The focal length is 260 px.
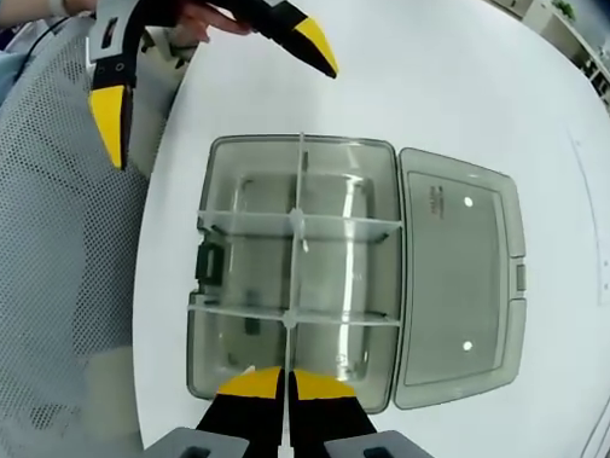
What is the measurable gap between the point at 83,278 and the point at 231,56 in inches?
11.12

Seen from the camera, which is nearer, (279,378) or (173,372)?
(279,378)

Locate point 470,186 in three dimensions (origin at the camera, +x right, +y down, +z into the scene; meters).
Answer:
(0.125, -0.035, 0.163)

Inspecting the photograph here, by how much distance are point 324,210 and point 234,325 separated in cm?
10.5

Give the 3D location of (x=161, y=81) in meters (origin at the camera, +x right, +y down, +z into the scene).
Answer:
(-0.152, -0.168, 0.215)

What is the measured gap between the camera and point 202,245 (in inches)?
5.50

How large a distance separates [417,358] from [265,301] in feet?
0.359

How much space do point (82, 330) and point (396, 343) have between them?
266mm

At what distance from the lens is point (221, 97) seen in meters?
0.220

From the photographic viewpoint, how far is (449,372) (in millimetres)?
131

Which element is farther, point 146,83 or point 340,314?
point 146,83

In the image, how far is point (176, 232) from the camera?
187 mm

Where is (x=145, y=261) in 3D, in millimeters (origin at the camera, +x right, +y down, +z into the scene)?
(-132, 24, 181)

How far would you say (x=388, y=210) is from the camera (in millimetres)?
160

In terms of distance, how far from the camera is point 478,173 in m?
0.162

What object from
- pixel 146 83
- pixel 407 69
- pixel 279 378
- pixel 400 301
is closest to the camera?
pixel 279 378

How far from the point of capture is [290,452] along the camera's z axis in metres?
0.141

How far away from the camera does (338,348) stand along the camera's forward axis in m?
0.161

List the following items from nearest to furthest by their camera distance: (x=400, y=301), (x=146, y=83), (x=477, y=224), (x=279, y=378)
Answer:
(x=279, y=378) < (x=400, y=301) < (x=477, y=224) < (x=146, y=83)

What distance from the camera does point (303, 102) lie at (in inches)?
8.43

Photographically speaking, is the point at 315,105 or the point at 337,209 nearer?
the point at 337,209

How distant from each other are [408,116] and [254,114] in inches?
5.56

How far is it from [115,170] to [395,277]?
0.268m
